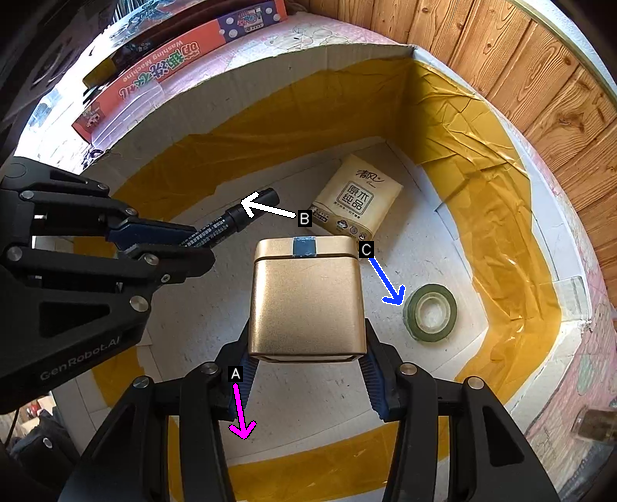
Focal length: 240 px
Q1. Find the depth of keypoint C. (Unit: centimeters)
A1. 18.2 centimetres.

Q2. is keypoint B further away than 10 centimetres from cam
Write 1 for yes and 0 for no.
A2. 1

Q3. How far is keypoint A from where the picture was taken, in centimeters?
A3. 15.9 centimetres.

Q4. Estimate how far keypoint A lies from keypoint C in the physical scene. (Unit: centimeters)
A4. 17.6 centimetres.

